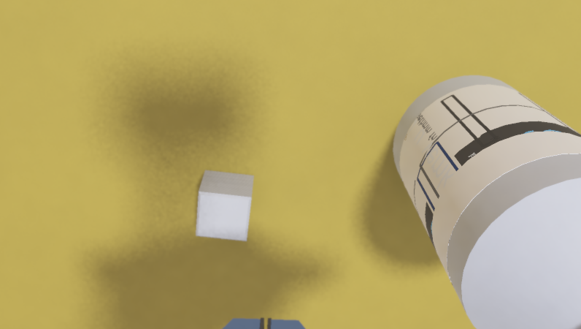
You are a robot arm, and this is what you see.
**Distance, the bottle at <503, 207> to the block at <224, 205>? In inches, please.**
around 4.9 in

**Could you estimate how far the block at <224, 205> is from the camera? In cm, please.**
around 22.4 cm

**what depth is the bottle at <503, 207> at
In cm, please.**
around 14.0 cm

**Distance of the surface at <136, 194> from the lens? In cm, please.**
around 24.8 cm

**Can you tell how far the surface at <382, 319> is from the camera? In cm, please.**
around 28.7 cm

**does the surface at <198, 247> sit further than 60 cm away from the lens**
no

